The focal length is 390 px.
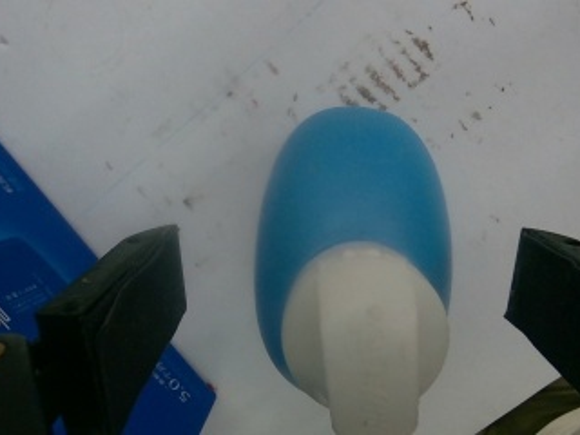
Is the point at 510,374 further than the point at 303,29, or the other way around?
the point at 510,374

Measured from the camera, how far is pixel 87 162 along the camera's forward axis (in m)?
0.267

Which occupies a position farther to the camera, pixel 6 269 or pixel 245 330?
pixel 245 330

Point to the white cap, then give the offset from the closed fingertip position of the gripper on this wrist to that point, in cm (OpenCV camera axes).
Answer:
(367, 336), offset (-0.1, 1.3, -4.6)

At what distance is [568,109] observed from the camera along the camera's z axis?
0.791ft

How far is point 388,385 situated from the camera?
66 millimetres

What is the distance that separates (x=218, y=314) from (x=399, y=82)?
0.197m

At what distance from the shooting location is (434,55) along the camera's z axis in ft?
0.794

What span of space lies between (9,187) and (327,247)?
24.1 centimetres

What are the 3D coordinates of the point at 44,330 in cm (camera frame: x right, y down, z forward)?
(-3.8, 1.8, 6.3)

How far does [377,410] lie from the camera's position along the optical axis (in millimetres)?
66

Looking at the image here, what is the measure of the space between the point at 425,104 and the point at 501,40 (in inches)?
2.35

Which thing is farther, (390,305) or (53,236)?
(53,236)

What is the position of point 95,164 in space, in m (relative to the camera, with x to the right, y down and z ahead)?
(-0.129, -0.036, 0.267)

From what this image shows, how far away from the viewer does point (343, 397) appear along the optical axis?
0.221 ft

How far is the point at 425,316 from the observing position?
72 mm

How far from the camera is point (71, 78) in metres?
0.260

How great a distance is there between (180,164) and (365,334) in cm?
22.0
